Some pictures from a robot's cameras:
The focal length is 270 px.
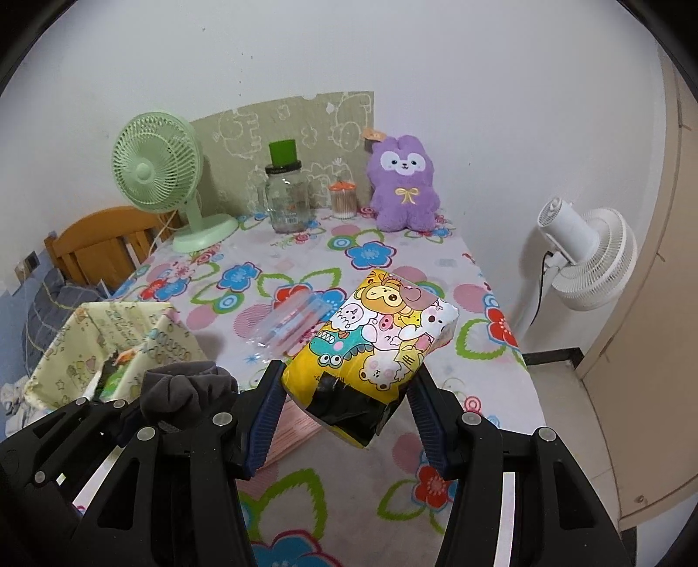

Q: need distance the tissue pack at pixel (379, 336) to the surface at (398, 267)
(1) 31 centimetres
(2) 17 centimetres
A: (1) 31 centimetres
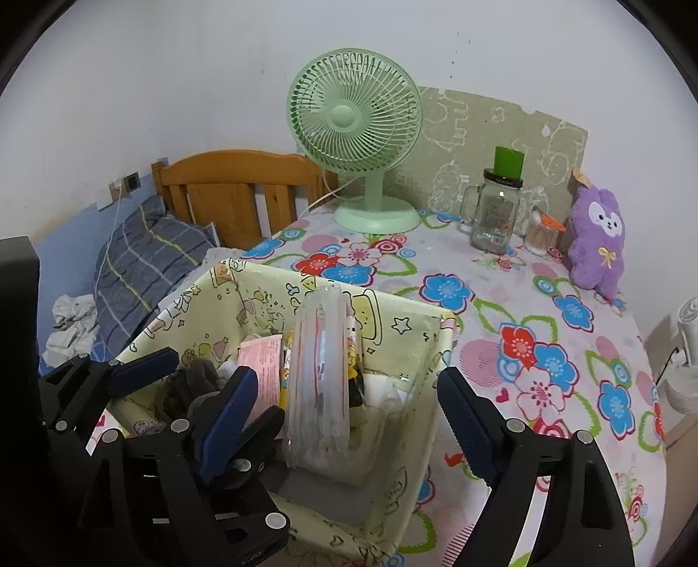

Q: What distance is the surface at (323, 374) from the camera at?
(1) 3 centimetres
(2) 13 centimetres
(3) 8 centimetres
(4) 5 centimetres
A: (2) 13 centimetres
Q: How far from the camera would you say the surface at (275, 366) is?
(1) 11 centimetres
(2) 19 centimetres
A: (2) 19 centimetres
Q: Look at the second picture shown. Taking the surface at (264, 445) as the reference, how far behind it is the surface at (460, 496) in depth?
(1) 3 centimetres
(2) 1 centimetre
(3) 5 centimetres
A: (3) 5 centimetres
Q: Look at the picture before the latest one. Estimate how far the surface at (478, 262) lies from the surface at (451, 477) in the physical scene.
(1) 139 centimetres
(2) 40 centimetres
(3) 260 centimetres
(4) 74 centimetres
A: (4) 74 centimetres
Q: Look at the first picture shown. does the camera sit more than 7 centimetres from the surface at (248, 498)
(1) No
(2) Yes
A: (2) Yes
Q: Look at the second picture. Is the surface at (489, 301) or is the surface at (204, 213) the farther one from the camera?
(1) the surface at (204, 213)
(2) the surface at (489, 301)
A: (1) the surface at (204, 213)
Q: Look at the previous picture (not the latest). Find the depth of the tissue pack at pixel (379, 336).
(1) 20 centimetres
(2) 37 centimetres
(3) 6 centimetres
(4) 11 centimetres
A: (4) 11 centimetres
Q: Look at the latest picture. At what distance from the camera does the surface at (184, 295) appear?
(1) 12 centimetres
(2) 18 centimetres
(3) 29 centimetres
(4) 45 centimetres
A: (2) 18 centimetres
